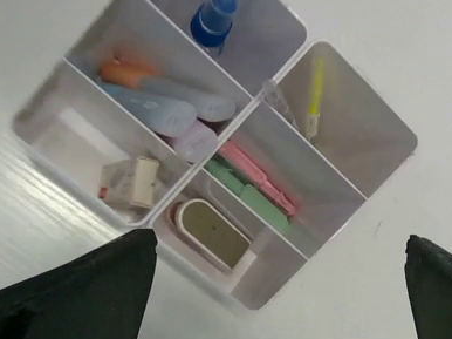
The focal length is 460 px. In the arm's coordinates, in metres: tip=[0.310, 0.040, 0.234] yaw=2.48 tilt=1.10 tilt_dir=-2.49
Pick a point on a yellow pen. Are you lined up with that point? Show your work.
Yellow pen: pixel (317, 63)
Where the gripper would land if lowered vertically: (158, 253)
Gap right in the image ≈ 0.067 m
Gap up in the image ≈ 0.114 m
Image right, in the arm's axes = (cos(yaw), sin(yaw)) = (cos(2.48), sin(2.48)) = (-0.789, 0.614)
Image up, in the arm's axes = (-sin(yaw), cos(yaw)) = (-0.614, -0.789)
Move = gap right · image right + gap up · image up = 0.067 · (-0.789, 0.614) + 0.114 · (-0.614, -0.789) = (-0.123, -0.049) m
Target = tip + move = (0.310, 0.040) + (-0.123, -0.049) = (0.187, -0.009) m
Length of the move = √((-0.123)² + (-0.049)²) = 0.132 m
Lined up (within 0.02 m)? 0.132 ≥ 0.02, so no
